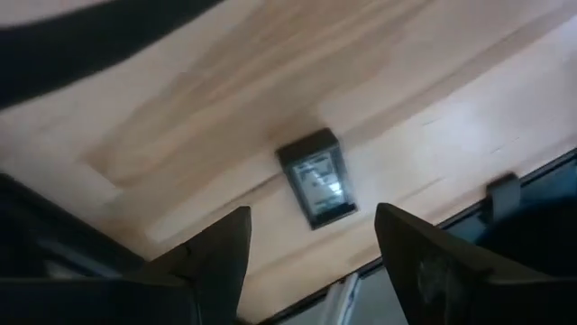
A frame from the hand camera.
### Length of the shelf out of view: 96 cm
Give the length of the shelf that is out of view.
96 cm

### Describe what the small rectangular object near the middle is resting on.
a light wooden surface

### Estimate, in the real 3D scene, the distance from the point near [316, 188] to point [242, 19]. Use mm.
about 106 mm

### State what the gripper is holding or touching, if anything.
The gripper does not appear to be holding anything; its fingers are open.

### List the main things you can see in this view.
wooden surface, small black-framed rectangular object, two dark gripper fingers, dark objects at the edges

